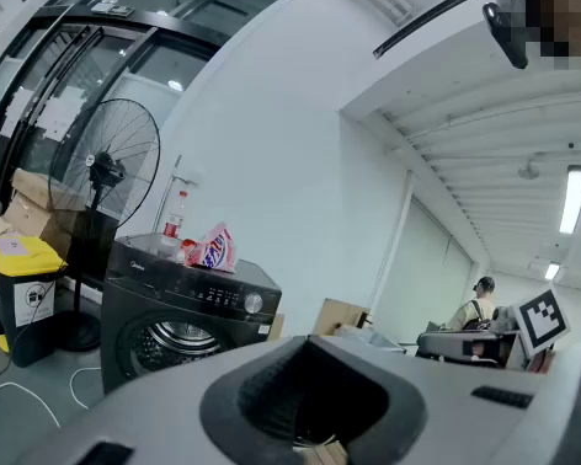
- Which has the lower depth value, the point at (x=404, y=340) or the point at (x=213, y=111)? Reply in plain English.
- The point at (x=213, y=111) is the nearer one.
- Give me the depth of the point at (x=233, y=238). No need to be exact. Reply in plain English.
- I'd say 1.3 m.
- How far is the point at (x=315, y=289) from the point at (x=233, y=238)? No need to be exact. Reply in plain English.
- It comes to 0.8 m.
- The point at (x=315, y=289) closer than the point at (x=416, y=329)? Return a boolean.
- True
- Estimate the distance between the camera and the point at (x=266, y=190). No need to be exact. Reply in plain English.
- It's 1.4 m away.
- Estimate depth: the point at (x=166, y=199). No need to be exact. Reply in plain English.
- The depth is 1.1 m.
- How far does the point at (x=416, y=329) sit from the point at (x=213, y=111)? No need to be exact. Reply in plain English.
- ~3.7 m
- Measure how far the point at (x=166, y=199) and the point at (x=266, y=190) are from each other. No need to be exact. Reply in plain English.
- Around 0.7 m.
